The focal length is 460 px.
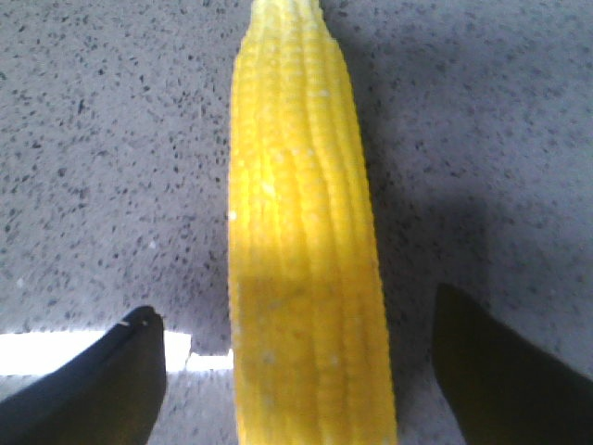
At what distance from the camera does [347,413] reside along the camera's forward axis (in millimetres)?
133

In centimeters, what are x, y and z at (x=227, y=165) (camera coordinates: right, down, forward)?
(-2.6, -1.8, 18.1)

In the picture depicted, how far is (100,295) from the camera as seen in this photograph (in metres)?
0.18

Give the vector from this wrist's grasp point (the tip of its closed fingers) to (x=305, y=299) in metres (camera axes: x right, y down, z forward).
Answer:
(0.000, -0.006, 0.017)

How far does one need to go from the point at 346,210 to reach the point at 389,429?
0.07 meters

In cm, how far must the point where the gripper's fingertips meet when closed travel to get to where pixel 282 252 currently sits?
2.9

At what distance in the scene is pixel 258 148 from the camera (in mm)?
141

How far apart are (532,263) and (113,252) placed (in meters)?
0.17

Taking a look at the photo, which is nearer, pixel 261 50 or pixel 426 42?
pixel 261 50

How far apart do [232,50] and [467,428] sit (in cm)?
15.2

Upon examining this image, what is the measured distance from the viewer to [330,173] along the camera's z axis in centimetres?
13.8

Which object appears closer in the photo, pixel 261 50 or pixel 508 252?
pixel 261 50

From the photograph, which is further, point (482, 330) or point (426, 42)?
point (426, 42)

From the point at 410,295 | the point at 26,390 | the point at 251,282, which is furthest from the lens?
the point at 410,295

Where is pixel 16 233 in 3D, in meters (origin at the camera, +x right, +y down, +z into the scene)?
(-0.107, 0.008, 0.177)

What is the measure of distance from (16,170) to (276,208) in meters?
0.11

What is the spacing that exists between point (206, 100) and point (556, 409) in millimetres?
154

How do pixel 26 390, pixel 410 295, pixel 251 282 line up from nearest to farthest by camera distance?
pixel 26 390 → pixel 251 282 → pixel 410 295

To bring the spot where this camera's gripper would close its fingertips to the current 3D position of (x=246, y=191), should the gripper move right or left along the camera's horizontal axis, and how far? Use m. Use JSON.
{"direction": "left", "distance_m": 0.018}

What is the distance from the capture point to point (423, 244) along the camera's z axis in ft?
0.59

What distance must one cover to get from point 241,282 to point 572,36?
16.6 cm

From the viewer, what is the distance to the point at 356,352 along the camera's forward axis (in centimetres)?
13.4

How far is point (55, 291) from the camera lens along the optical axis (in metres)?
0.18

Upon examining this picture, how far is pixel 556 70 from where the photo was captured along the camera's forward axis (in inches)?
7.33

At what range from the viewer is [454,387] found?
10.7 centimetres

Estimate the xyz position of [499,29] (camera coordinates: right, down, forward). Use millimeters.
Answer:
(83, -74, 186)

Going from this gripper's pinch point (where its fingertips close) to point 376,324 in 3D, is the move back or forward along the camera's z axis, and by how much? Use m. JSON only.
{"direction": "forward", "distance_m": 0.025}
